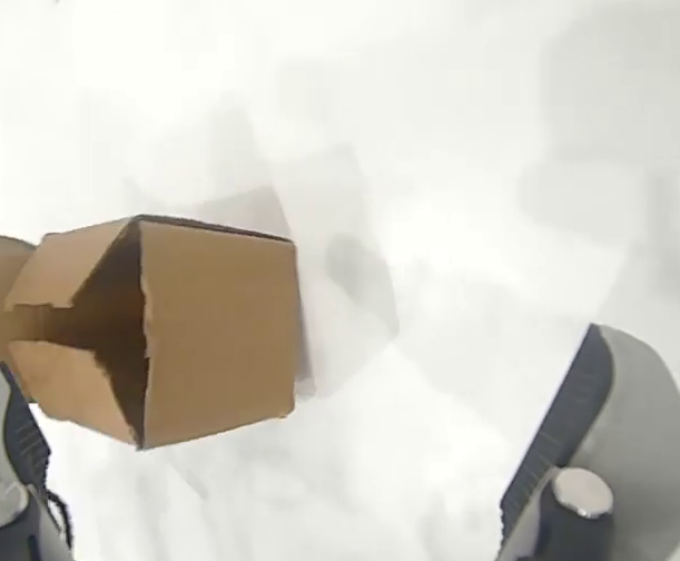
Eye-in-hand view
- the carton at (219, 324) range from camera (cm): 19
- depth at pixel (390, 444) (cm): 23
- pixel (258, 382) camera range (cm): 22
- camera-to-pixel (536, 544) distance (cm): 7
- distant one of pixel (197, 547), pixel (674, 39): pixel (197, 547)
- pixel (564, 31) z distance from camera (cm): 17
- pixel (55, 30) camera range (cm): 33
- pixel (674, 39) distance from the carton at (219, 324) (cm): 16
